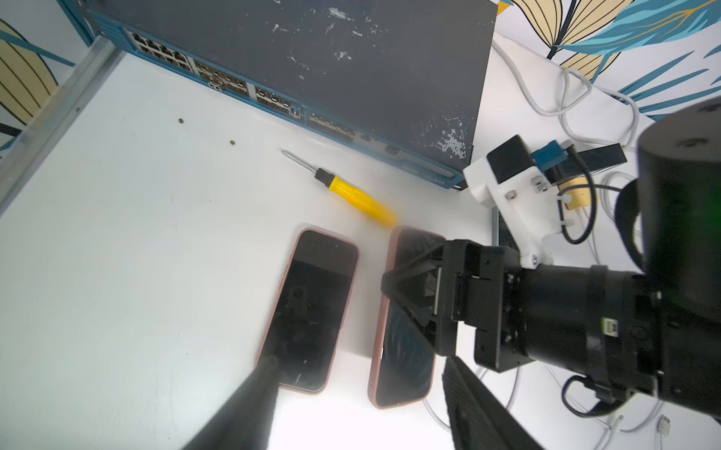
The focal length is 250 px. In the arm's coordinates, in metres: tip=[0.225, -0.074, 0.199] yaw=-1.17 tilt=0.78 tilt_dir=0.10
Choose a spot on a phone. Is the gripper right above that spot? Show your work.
Phone: pixel (306, 321)
Where the gripper would land: (309, 323)
Error right in the picture ≈ -0.003 m
Error up in the picture ≈ 0.002 m
Picture right, in the arm's axes = (cos(yaw), sin(yaw)) = (cos(-1.17), sin(-1.17)) = (0.390, -0.921)
Picture up, in the arm's axes = (-sin(yaw), cos(yaw)) = (0.921, 0.390)
Move = error right * picture right + error up * picture up = -0.003 * (0.390, -0.921) + 0.002 * (0.921, 0.390) = (0.001, 0.004) m
Target = tip + move = (0.225, -0.074) + (0.001, 0.004) = (0.226, -0.070) m
Length of the move = sqrt(0.001^2 + 0.004^2) = 0.004 m
Lined up (within 0.02 m)? 0.004 < 0.02, so yes
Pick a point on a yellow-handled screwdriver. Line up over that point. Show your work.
Yellow-handled screwdriver: pixel (356, 197)
Where the gripper would land: (309, 323)
Error right in the picture ≈ 0.048 m
Error up in the picture ≈ 0.132 m
Picture right, in the arm's axes = (cos(yaw), sin(yaw)) = (cos(-1.17), sin(-1.17)) = (0.390, -0.921)
Picture up, in the arm's axes = (-sin(yaw), cos(yaw)) = (0.921, 0.390)
Move = error right * picture right + error up * picture up = 0.048 * (0.390, -0.921) + 0.132 * (0.921, 0.390) = (0.140, 0.007) m
Target = tip + move = (0.225, -0.074) + (0.140, 0.007) = (0.365, -0.067) m
Length of the move = sqrt(0.140^2 + 0.007^2) = 0.140 m
Lined up to begin with (within 0.02 m)? 0.140 >= 0.02, so no
